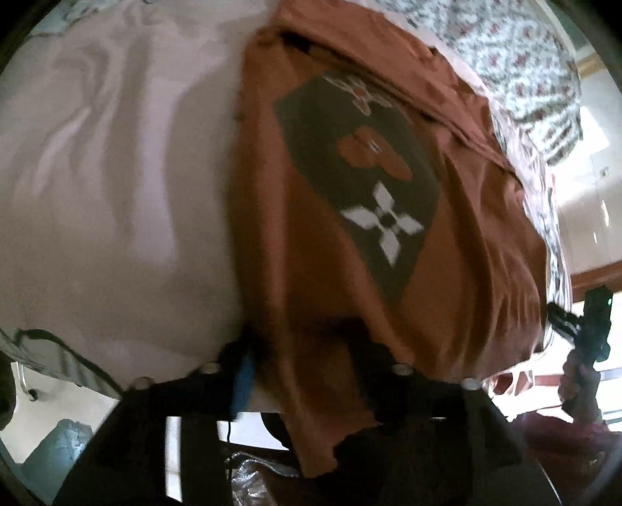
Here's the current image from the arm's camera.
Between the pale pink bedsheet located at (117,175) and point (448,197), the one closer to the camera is the pale pink bedsheet located at (117,175).
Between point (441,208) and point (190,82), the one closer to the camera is point (190,82).
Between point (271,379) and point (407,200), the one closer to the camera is point (271,379).
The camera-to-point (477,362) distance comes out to 164 millimeters.
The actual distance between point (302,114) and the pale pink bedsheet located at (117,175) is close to 126 millimeters.
